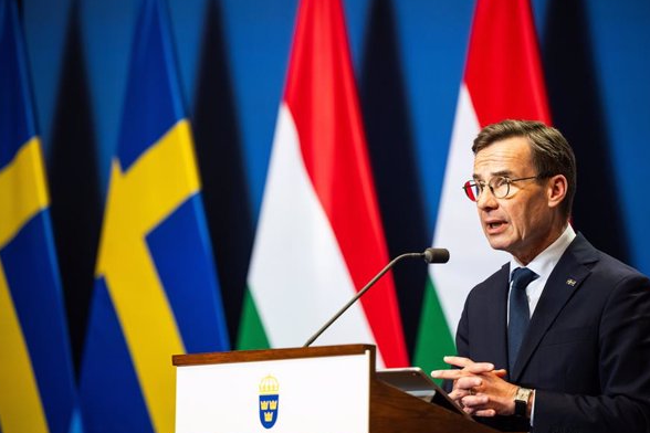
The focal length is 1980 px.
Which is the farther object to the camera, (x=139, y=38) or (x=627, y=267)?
(x=139, y=38)

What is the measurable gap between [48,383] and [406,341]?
5.33 ft

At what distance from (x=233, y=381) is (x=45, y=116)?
600cm

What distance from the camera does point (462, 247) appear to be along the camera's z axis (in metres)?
7.16

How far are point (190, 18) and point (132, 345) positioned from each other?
1.88 metres

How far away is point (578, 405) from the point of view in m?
4.35

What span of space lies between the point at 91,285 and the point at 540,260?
444 cm

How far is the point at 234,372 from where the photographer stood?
12.8 ft

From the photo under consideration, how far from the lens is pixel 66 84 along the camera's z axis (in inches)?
382

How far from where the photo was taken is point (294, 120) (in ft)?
25.7

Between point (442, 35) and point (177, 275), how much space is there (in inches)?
58.6

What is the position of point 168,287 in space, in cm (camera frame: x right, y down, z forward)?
(-64, 29, 803)

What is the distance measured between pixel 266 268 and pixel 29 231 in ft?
4.93

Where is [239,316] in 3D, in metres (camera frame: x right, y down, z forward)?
(-0.37, 0.44, 8.60)

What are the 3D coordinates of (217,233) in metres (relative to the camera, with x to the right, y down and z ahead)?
(-0.48, 0.08, 8.82)

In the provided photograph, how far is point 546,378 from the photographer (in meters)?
4.68

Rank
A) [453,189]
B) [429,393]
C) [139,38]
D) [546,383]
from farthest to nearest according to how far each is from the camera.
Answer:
[139,38], [453,189], [546,383], [429,393]

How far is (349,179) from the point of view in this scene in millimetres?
7649

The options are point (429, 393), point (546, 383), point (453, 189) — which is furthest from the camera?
point (453, 189)

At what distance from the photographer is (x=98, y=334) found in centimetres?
823

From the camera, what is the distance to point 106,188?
9.42 meters

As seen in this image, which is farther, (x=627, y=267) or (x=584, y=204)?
(x=584, y=204)

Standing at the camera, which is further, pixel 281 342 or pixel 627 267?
pixel 281 342
